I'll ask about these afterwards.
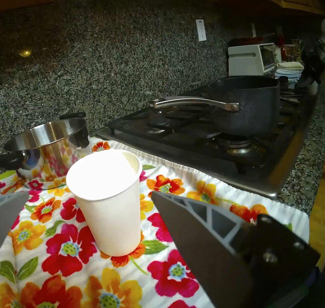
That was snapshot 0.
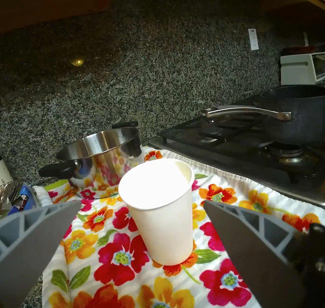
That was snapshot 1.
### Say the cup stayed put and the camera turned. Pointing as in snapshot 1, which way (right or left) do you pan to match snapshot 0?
right

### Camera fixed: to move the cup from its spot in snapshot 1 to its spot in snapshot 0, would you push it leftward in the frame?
yes

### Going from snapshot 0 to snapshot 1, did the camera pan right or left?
left

